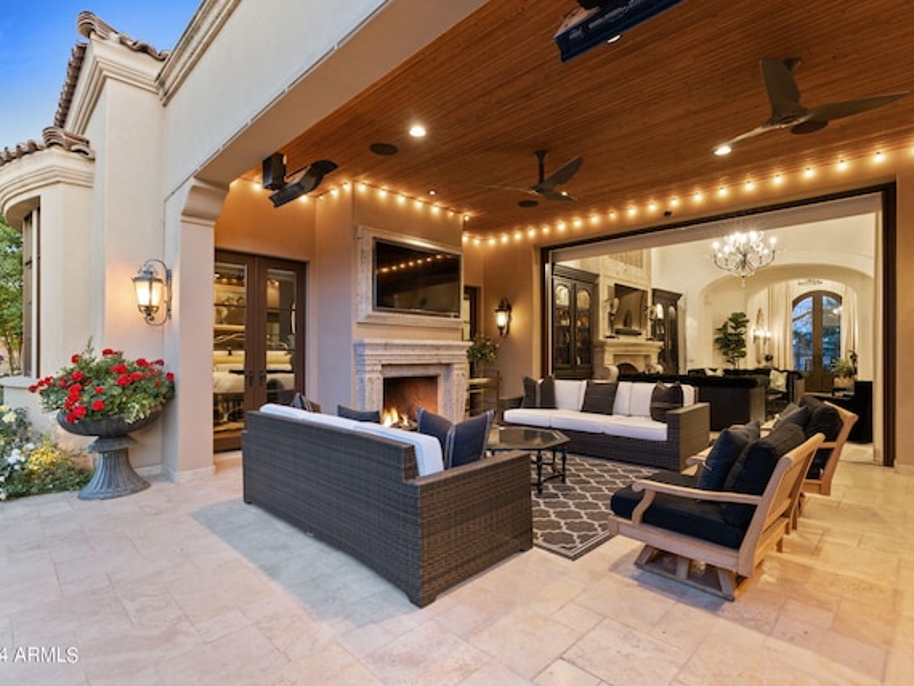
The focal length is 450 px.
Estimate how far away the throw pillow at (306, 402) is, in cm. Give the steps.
Opposite edges: (292, 398), (321, 410)
True size ~ 26.7 cm
Size in pixels = sqrt((321 - 292)**2 + (410 - 398)**2) = 31 px
Depth = focal length * true size / size in pixels = 450 * 26.7 / 31 = 387.6 cm
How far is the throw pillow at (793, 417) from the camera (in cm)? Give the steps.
Opposite edges: (770, 432), (807, 406)
True size ~ 30.2 cm
Size in pixels = sqrt((807 - 770)**2 + (432 - 406)**2) = 45 px
Depth = focal length * true size / size in pixels = 450 * 30.2 / 45 = 302.0 cm
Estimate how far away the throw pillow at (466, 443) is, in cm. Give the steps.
Opposite edges: (493, 411), (446, 468)
True size ~ 45.0 cm
Size in pixels = sqrt((493 - 446)**2 + (468 - 411)**2) = 74 px
Depth = focal length * true size / size in pixels = 450 * 45.0 / 74 = 273.6 cm
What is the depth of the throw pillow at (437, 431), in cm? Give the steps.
Opposite edges: (418, 407), (446, 468)
True size ~ 42.8 cm
Size in pixels = sqrt((446 - 418)**2 + (468 - 407)**2) = 67 px
Depth = focal length * true size / size in pixels = 450 * 42.8 / 67 = 287.5 cm
